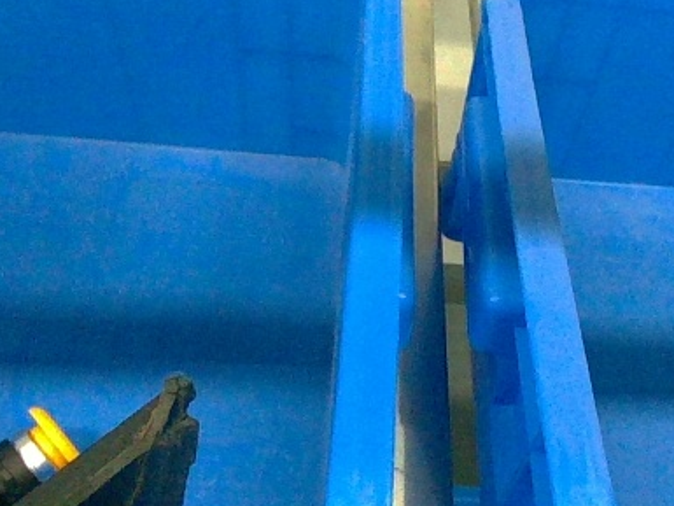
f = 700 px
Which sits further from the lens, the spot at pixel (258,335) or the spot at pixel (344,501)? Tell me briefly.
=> The spot at pixel (258,335) is further away.
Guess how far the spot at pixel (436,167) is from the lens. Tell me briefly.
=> Somewhere near 441 mm.
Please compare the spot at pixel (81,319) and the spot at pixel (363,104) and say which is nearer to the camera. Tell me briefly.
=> I'd say the spot at pixel (363,104).
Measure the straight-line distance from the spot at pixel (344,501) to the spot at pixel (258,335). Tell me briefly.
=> It comes to 216 mm.
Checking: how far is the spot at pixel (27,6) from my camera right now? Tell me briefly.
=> Maybe 374 mm.
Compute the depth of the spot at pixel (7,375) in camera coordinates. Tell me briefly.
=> I'd say 359 mm.
